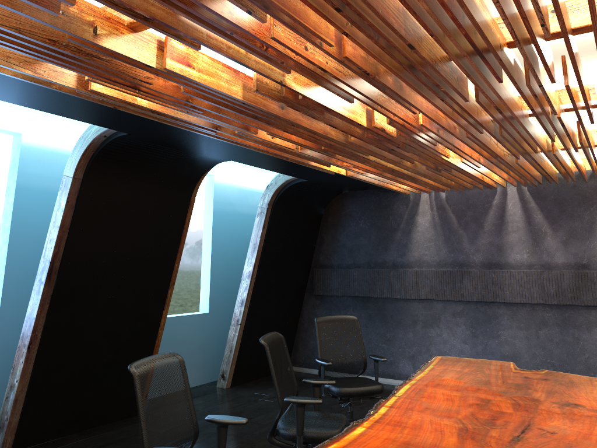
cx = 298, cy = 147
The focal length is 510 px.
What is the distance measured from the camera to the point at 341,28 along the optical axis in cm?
245

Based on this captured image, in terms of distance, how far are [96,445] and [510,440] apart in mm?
4173

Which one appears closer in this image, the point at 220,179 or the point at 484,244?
the point at 484,244

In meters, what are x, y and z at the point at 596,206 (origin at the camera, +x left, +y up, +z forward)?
(-4.02, -0.80, 6.91)

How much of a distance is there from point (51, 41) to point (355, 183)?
5866 millimetres

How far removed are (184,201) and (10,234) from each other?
1937 mm

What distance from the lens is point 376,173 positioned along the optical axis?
6.38 metres

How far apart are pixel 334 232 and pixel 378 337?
6.08 feet

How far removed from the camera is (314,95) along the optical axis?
3546 mm

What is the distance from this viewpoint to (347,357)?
5761mm

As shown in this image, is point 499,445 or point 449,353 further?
point 449,353

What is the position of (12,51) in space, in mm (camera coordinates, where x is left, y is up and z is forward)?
(1672, 562, 2989)

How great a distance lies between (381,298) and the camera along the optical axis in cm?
830

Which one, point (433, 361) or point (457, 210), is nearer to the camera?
point (433, 361)

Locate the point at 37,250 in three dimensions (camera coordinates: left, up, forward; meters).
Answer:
(3.04, -1.20, 5.95)

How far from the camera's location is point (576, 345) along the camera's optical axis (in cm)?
673

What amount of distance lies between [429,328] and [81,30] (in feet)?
22.7

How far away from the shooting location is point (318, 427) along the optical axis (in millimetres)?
3933

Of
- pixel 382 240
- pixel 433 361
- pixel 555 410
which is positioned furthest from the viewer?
pixel 382 240

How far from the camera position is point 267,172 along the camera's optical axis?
9.97 metres

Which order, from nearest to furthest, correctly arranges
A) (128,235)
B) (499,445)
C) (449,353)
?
(499,445), (128,235), (449,353)

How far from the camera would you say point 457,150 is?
5.22m

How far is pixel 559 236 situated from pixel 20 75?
22.4 ft
